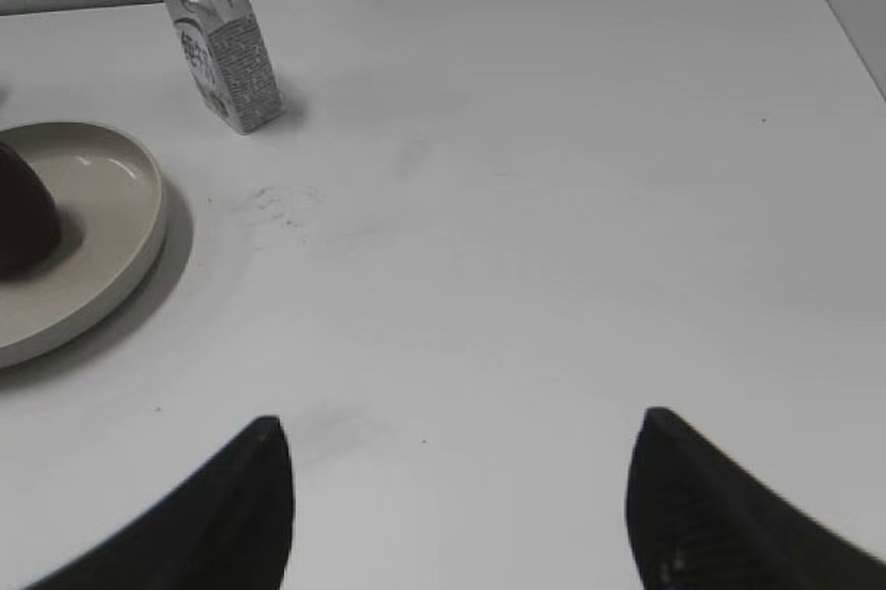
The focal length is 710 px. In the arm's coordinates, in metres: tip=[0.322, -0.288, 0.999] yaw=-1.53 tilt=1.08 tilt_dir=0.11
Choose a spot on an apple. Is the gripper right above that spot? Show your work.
Apple: at (22, 219)
Going straight down, the gripper lands: below the picture
Offset right in the picture ≈ -0.293 m
Offset up in the picture ≈ 0.279 m
Picture right, in the arm's axes = (cos(yaw), sin(yaw)) = (cos(-1.53), sin(-1.53)) = (0.041, -0.999)
Picture up, in the arm's axes = (-sin(yaw), cos(yaw)) = (0.999, 0.041)
Move = offset right · picture right + offset up · picture up = -0.293 · (0.041, -0.999) + 0.279 · (0.999, 0.041) = (0.267, 0.304) m
Target = tip + move = (0.322, -0.288) + (0.267, 0.304) = (0.589, 0.016) m
Length of the move = √(0.267² + 0.304²) = 0.405 m
Lined up (within 0.02 m)? 0.405 ≥ 0.02, so no
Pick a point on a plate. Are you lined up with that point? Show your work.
Plate: at (118, 235)
Going straight down, the gripper lands: below the picture
Offset right in the picture ≈ -0.257 m
Offset up in the picture ≈ 0.299 m
Picture right, in the arm's axes = (cos(yaw), sin(yaw)) = (cos(-1.53), sin(-1.53)) = (0.041, -0.999)
Picture up, in the arm's axes = (-sin(yaw), cos(yaw)) = (0.999, 0.041)
Move = offset right · picture right + offset up · picture up = -0.257 · (0.041, -0.999) + 0.299 · (0.999, 0.041) = (0.288, 0.269) m
Target = tip + move = (0.322, -0.288) + (0.288, 0.269) = (0.610, -0.019) m
Length of the move = √(0.288² + 0.269²) = 0.394 m
Lined up (within 0.02 m)? 0.394 ≥ 0.02, so no
